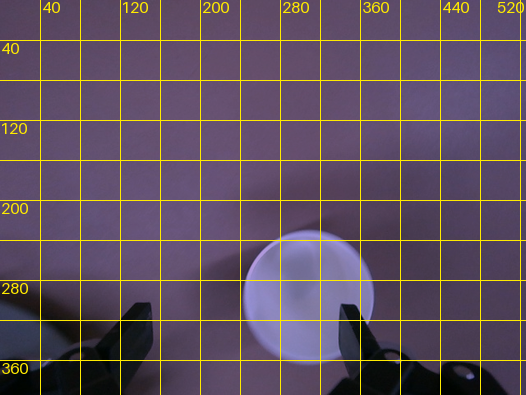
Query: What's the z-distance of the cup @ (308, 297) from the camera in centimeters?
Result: 26.9
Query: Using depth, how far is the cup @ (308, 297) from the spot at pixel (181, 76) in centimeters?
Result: 21.8
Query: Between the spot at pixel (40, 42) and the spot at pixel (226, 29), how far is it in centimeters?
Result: 15.9
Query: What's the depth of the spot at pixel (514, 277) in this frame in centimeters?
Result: 27.6
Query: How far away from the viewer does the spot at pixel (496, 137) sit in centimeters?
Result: 27.6
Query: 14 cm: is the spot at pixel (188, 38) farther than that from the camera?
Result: yes
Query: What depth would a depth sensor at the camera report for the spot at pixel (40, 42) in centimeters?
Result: 27.1
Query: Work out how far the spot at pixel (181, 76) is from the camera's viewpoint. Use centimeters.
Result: 27.3
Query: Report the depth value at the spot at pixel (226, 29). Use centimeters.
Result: 27.3
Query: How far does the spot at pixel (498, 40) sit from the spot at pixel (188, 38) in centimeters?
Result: 27.0
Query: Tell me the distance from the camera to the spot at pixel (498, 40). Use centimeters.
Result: 27.7
